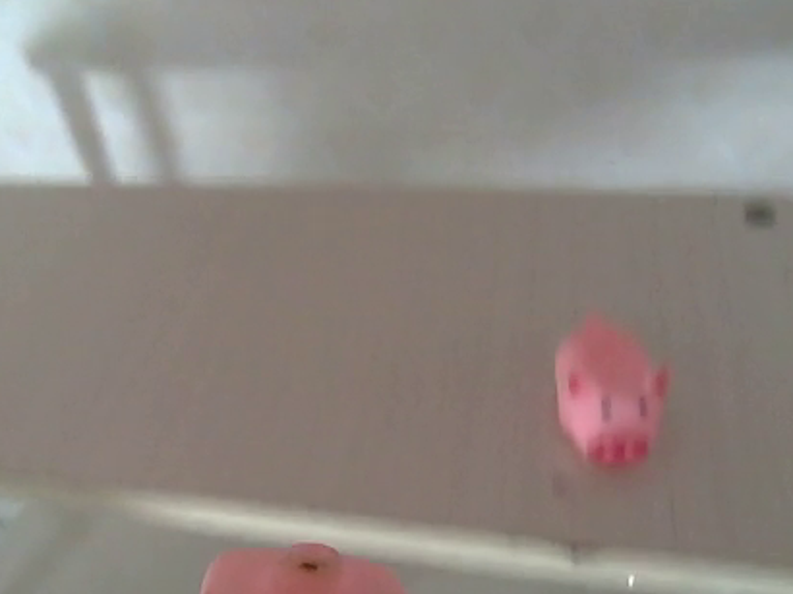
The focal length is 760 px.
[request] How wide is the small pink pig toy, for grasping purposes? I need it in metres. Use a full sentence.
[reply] To grasp the small pink pig toy, the gripper must open about 0.032 meters.
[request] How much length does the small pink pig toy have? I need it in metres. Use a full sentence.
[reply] At its longest, the small pink pig toy measures roughly 0.047 meters.
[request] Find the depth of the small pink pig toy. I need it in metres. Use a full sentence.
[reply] From the lens, the small pink pig toy is about 0.231 meters away.
